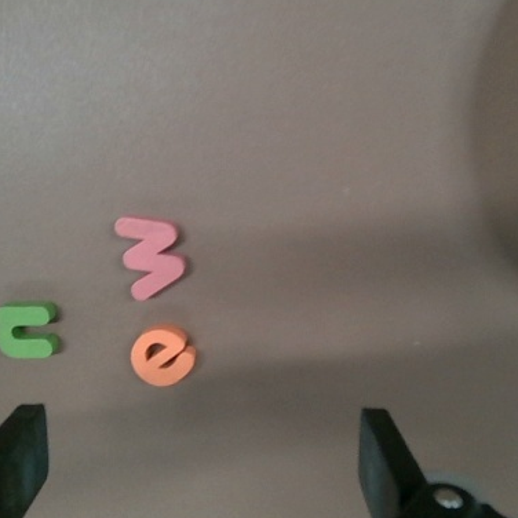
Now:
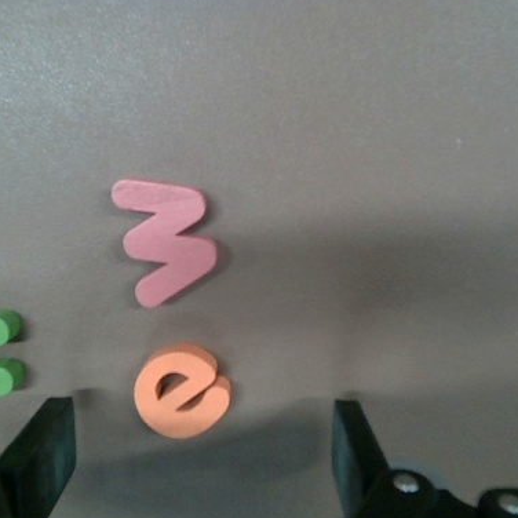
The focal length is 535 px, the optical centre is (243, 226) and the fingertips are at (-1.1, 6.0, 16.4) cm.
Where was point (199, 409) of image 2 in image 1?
[174, 367]
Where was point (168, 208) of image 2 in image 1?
[152, 236]
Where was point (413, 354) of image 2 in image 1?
[318, 331]
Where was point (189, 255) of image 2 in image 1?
[166, 266]
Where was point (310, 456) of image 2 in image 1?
[250, 400]
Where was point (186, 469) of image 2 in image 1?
[166, 406]
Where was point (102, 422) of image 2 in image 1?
[111, 374]
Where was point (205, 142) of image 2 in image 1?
[177, 191]
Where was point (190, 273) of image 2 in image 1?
[167, 278]
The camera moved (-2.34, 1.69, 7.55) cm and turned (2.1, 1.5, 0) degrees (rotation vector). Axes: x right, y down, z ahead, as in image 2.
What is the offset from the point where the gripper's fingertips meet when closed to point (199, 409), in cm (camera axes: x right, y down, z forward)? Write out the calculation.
In image 1: (174, 367)
Lens distortion: small
Without the rotation = (174, 367) rotated by (-2.1, -1.5, 0) degrees = (159, 389)
Disparity in x = 159 - 199 = -40 px
Pixels from centre = 159 - 243 = -84 px
Depth = (focal length * move right - pixels from centre * move ahead) / disparity = (535 * (-2.34) - (-84) * 7.55) / (-40) = (-1251.9 - (-634.2)) / (-40) = -617.7 / (-40) = 15.4 cm
Right of the camera = (x - centre x) * depth / focal length = (199 - 243) * 15.4 / 535 = -1.3 cm
Down from the camera = (y - centre y) * depth / focal length = (409 - 226) * 15.4 / 535 = 5.3 cm
Offset = (right, down, depth) - fingertips = (-1.3, 5.3, 15.4) - (-1.1, 6.0, 16.4) = (-0.2, -0.7, -1.0) cm
Between the fingers? yes
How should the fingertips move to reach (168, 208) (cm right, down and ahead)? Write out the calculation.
In image 1: (152, 236)
Lens distortion: small
Without the rotation = (152, 236) rotated by (-2.1, -1.5, 0) degrees = (137, 256)
Disparity in y = 256 - 208 = 48 px
Pixels from centre = 256 - 226 = 30 px
Depth = (focal length * move down - pixels from centre * move ahead) / disparity = (535 * 1.69 - 30 * 7.55) / 48 = (904.15 - 226.5) / 48 = 677.65 / 48 = 14.1 cm
Right of the camera = (x - centre x) * depth / focal length = (168 - 243) * 14.1 / 535 = -2.0 cm
Down from the camera = (y - centre y) * depth / focal length = (208 - 226) * 14.1 / 535 = -0.5 cm
Offset = (right, down, depth) - fingertips = (-2.0, -0.5, 14.1) - (-1.1, 6.0, 16.4) = (-0.9, -6.5, -2.3) cm
Between the fingers? no
